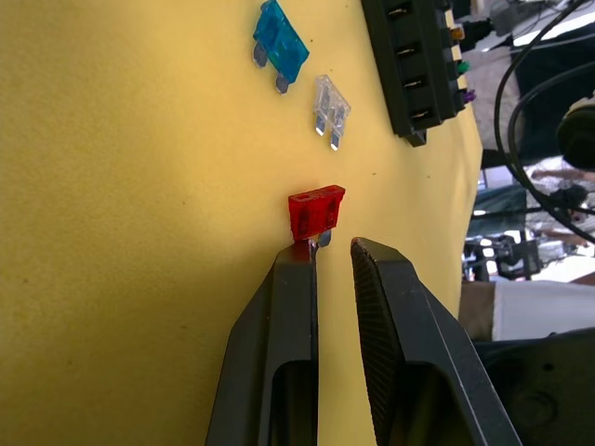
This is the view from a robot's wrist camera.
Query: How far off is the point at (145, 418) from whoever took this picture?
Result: The range from the camera to the point at (145, 418) is 6.1 cm.
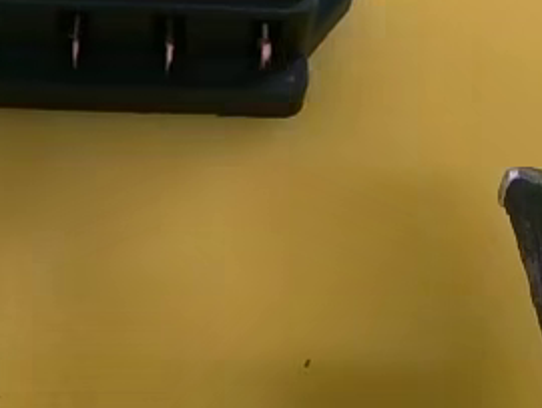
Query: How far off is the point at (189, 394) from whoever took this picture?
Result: The range from the camera to the point at (189, 394) is 11.2 cm.
